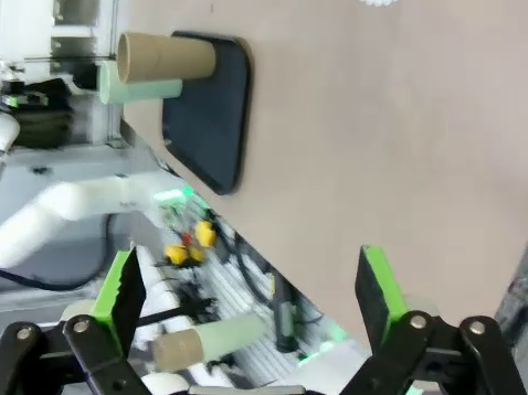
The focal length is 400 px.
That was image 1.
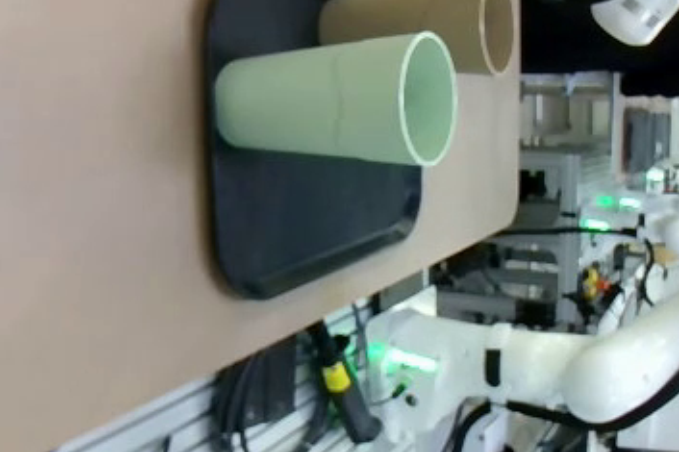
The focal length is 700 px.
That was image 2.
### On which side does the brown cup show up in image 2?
right

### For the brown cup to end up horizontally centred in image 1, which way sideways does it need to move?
right

